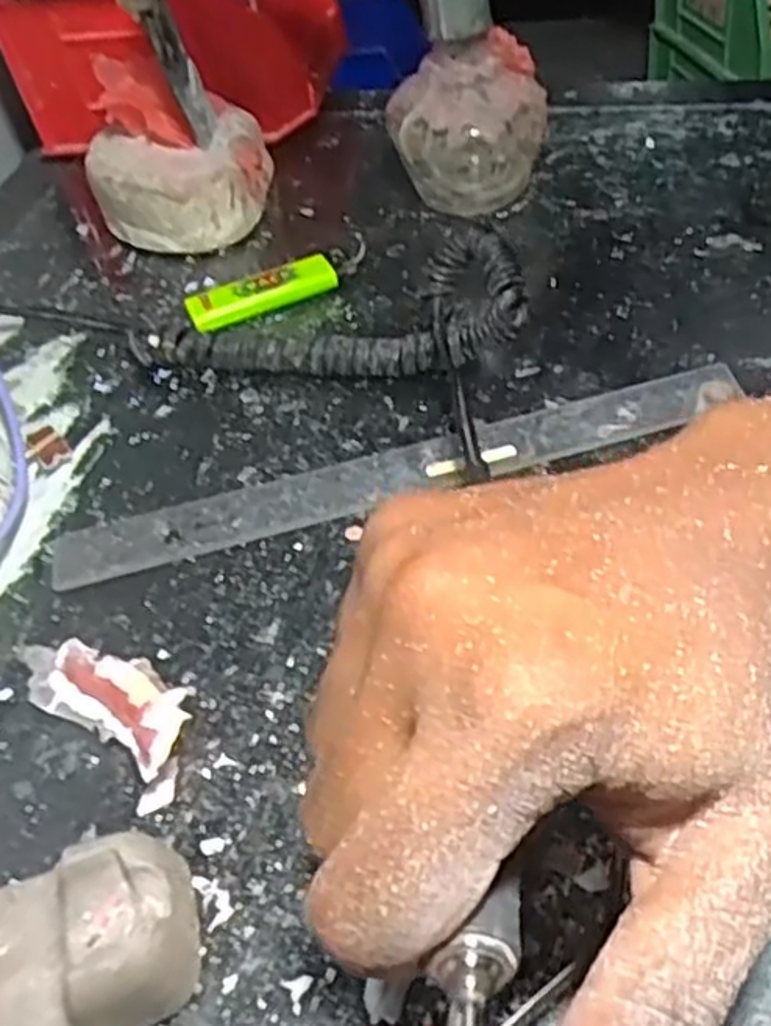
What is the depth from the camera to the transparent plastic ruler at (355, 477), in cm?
35.2
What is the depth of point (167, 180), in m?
0.462
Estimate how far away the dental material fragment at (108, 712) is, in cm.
28.6
